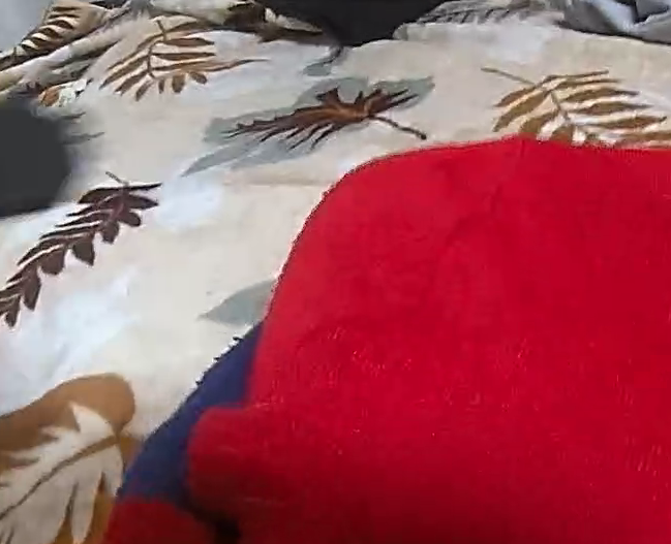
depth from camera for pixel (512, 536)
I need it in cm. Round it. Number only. 11
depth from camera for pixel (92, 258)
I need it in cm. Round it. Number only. 32
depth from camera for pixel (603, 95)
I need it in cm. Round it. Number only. 36
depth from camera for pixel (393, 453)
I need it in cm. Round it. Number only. 12
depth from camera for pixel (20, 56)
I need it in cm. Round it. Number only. 69
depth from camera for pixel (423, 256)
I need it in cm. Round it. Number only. 17
